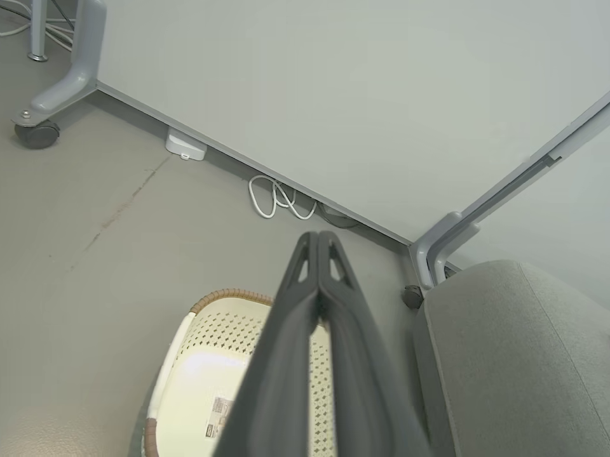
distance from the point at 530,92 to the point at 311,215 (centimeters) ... 59.6
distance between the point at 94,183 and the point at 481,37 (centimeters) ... 79.9
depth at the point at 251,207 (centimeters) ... 79.2
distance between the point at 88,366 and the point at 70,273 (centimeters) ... 15.1
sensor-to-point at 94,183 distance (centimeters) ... 62.0
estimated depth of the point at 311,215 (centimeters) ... 88.8
